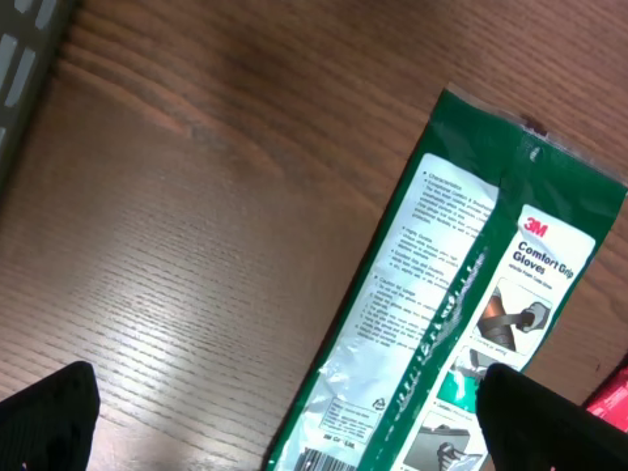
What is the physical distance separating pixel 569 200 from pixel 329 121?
0.520 feet

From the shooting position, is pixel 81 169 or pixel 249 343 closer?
pixel 81 169

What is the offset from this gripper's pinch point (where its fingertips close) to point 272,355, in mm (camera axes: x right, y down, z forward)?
(-18, 40, 167)

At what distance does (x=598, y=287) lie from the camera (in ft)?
0.976

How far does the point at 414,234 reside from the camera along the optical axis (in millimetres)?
258

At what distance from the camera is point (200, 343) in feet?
0.829

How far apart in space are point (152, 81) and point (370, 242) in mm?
156

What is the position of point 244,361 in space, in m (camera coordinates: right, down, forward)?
(-0.044, 0.078, 0.259)

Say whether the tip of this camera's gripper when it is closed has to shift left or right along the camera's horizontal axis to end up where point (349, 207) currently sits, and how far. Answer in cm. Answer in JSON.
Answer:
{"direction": "right", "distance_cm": 2.9}

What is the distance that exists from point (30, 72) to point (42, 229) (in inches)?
3.37

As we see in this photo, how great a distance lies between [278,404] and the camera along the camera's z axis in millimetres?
267

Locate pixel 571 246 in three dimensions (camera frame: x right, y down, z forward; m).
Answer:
(0.160, 0.007, 0.276)

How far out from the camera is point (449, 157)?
25.9cm

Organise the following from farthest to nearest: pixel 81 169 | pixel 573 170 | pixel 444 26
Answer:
pixel 573 170
pixel 444 26
pixel 81 169

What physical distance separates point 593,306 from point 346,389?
179 mm

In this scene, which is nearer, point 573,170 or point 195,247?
point 195,247

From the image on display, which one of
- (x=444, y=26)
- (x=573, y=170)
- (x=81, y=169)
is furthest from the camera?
(x=573, y=170)

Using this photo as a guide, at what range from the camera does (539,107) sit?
10.72 inches

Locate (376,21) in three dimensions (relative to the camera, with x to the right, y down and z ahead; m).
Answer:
(0.035, -0.123, 0.247)

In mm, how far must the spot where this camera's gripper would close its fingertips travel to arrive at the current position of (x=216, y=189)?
167

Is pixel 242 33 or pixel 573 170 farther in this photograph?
pixel 573 170

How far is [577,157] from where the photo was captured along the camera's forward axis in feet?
0.913

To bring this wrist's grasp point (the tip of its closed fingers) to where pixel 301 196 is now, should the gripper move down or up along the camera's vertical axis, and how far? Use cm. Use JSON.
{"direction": "up", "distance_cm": 5.7}

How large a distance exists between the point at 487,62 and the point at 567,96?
0.189 ft

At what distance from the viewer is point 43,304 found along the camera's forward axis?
0.765ft

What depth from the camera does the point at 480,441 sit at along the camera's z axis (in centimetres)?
27.8

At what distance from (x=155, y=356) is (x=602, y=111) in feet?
1.044
